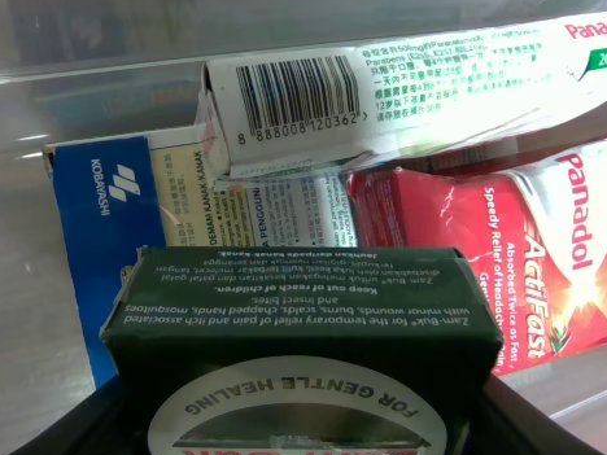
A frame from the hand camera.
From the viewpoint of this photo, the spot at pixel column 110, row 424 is seven centimetres away.
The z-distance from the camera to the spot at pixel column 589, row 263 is thirteen centimetres.
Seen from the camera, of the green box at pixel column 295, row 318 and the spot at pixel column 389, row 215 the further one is the spot at pixel column 389, row 215.
